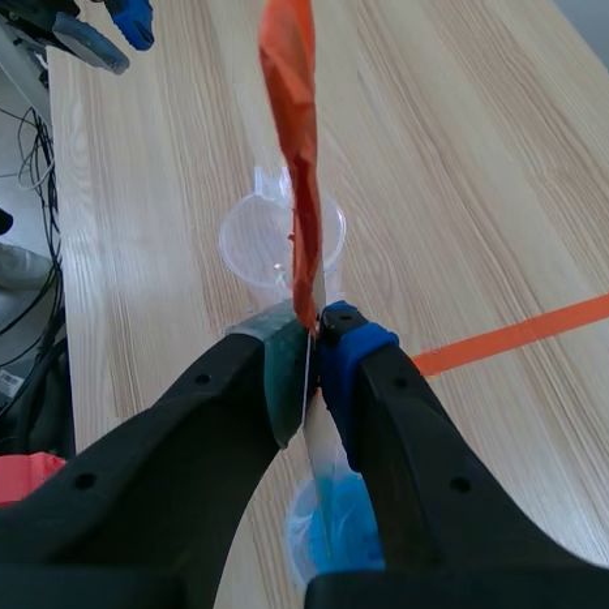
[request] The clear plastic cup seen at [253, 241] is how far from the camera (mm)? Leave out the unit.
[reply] 487
